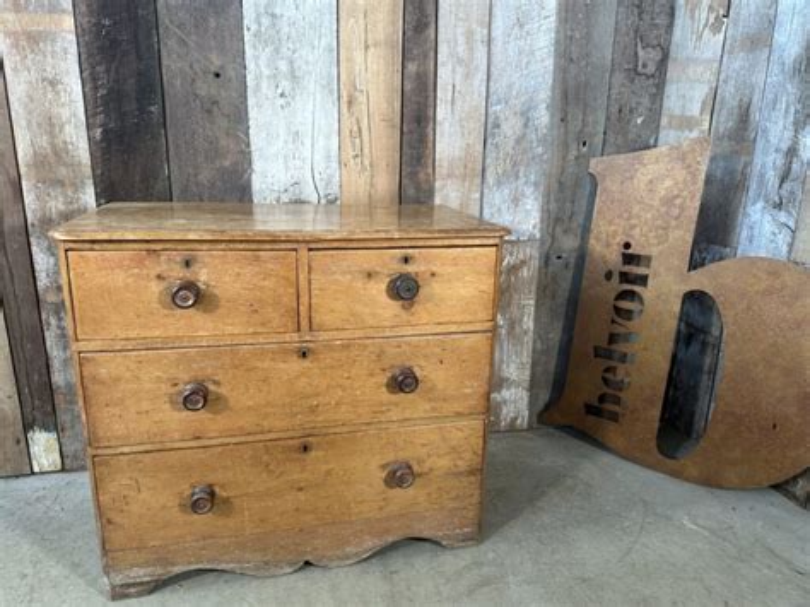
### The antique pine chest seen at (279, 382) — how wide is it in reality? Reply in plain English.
Something like 0.94 m.

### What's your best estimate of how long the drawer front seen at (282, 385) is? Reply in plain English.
Around 0.93 m, longest side.

